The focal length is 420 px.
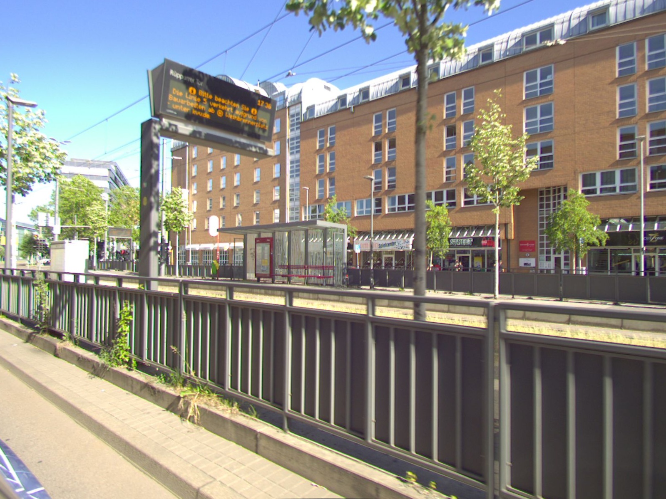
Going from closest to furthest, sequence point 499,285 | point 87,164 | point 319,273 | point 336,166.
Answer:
point 499,285
point 319,273
point 87,164
point 336,166

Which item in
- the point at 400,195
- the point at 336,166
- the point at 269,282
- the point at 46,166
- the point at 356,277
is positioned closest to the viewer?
the point at 46,166

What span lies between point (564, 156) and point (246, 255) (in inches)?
1509

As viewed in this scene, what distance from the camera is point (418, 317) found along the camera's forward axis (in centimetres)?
1081

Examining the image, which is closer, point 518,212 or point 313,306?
point 313,306

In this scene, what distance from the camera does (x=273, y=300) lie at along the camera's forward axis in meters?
15.5

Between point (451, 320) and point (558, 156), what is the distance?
25.7 m

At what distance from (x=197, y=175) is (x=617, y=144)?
53.8 meters

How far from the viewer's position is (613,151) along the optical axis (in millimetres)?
28265

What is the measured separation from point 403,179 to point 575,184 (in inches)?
569

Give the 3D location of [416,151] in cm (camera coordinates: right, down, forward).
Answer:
(61, -69, 304)

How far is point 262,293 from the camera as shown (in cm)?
1693

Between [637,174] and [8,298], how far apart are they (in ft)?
109

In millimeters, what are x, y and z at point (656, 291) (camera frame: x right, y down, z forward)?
(8619, 1098, 11122)

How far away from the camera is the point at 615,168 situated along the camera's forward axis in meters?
28.3

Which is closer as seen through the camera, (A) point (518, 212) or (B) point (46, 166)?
(B) point (46, 166)

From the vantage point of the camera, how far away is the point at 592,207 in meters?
28.9

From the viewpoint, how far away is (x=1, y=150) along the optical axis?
9822mm

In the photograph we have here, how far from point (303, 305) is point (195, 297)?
5.43m

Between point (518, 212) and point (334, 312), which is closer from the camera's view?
point (334, 312)

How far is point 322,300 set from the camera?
48.0 ft

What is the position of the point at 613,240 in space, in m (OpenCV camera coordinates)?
(18.62, -0.54, 27.65)

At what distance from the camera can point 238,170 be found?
5663 centimetres
